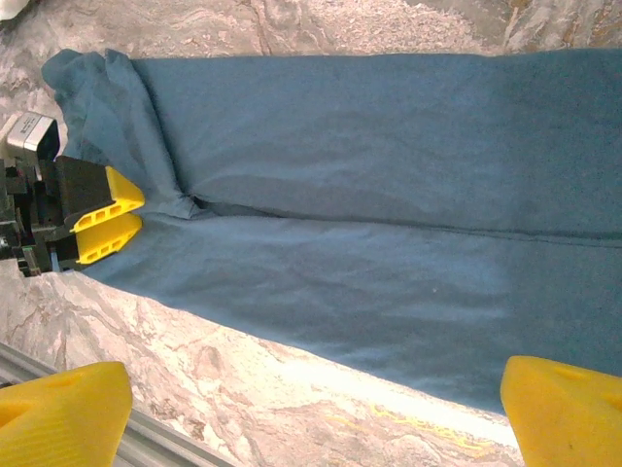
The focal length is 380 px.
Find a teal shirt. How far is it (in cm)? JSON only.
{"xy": [369, 195], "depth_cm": 25.9}
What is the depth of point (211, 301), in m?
0.326
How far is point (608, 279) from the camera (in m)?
0.195
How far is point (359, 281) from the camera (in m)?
0.262
